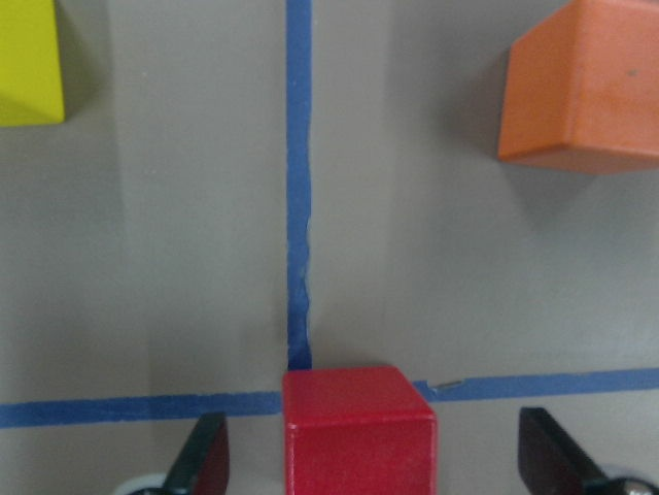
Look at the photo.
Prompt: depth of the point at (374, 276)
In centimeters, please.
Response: Depth: 19.7 cm.

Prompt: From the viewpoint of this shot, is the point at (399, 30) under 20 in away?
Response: yes

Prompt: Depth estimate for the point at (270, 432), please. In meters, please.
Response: Maybe 0.197 m.

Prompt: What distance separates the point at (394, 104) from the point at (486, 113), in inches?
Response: 1.5 in or so.

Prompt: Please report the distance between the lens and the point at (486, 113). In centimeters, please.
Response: Its depth is about 19.7 cm.

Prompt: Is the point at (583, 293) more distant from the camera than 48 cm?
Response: no

